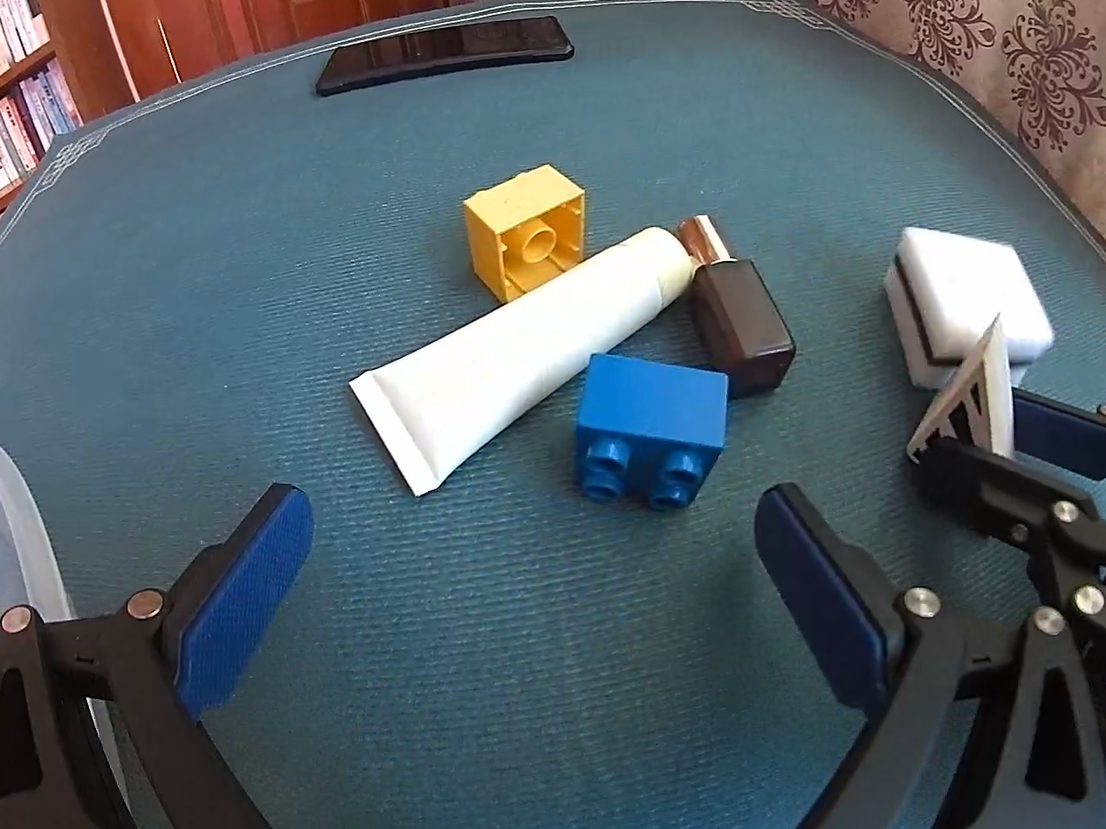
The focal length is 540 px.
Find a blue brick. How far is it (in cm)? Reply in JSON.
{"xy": [652, 425], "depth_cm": 10.7}
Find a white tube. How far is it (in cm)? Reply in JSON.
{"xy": [434, 406], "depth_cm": 13.4}
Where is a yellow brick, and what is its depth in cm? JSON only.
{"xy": [525, 220], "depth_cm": 14.9}
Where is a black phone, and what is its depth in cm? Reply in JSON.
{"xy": [516, 39], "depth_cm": 30.9}
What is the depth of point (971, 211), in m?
0.194
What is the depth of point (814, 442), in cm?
13.1
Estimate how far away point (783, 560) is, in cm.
9.2
